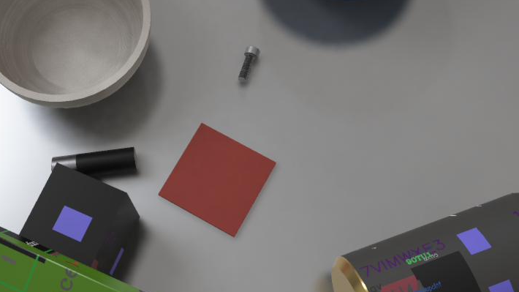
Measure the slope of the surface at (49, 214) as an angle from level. Around 0 deg.
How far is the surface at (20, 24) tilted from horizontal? Around 46 deg.
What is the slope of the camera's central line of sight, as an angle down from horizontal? Around 72 deg.
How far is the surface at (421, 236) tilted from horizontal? Around 55 deg.
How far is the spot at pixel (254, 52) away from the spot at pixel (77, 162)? Around 130 mm.
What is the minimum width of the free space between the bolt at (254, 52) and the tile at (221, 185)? Around 36 mm.
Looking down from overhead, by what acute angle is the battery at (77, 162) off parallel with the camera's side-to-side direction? Around 8 deg.
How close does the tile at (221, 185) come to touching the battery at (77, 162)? Around 19 mm.
